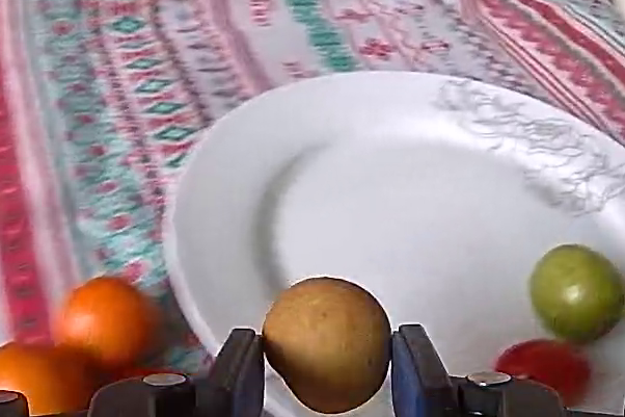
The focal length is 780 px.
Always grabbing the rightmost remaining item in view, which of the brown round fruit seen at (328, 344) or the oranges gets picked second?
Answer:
The oranges.
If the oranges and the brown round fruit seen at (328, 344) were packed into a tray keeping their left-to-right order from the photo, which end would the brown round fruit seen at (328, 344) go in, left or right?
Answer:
Right.
